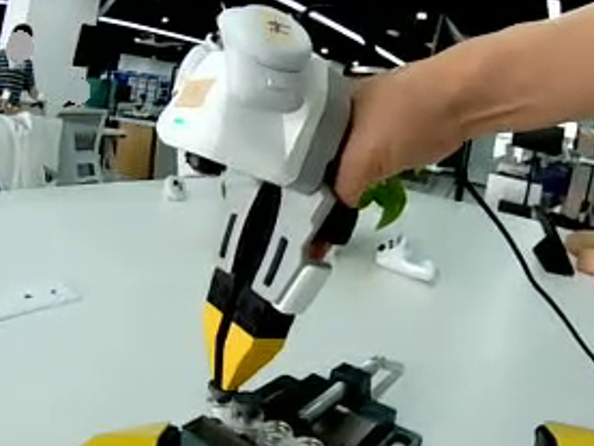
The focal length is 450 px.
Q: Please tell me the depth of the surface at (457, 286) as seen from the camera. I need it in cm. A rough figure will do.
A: Measured from the camera, the surface at (457, 286) is 72cm away.
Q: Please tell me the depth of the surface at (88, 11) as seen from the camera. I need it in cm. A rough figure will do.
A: Measured from the camera, the surface at (88, 11) is 481cm away.
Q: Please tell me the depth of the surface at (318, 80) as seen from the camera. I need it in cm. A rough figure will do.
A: Measured from the camera, the surface at (318, 80) is 19cm away.
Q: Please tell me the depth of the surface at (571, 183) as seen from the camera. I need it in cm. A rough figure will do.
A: Measured from the camera, the surface at (571, 183) is 471cm away.
